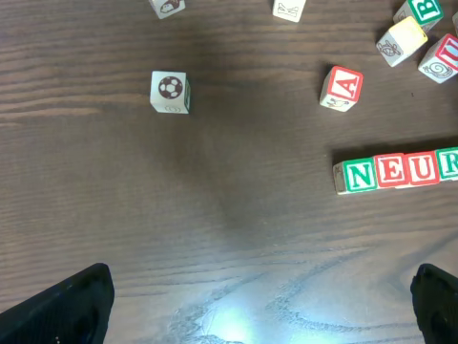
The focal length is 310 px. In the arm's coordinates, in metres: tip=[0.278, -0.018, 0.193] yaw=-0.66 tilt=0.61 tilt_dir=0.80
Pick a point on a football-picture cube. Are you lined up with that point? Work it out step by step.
Football-picture cube: pixel (171, 91)
Where the gripper would land if lowered vertically: (240, 240)
Offset right in the picture ≈ -0.065 m
Offset up in the picture ≈ 0.132 m
Picture right, in the arm's axes = (cos(yaw), sin(yaw)) = (cos(-0.66), sin(-0.66)) = (0.790, -0.613)
Picture up, in the arm's axes = (-sin(yaw), cos(yaw)) = (0.613, 0.790)
Move = offset right × picture right + offset up × picture up = -0.065 × (0.790, -0.613) + 0.132 × (0.613, 0.790) = (0.030, 0.144) m
Goal = tip + move = (0.278, -0.018) + (0.030, 0.144) = (0.308, 0.126) m
Distance to move = √(0.030² + 0.144²) = 0.147 m
Lined up (within 0.02 m)? 0.147 ≥ 0.02, so no
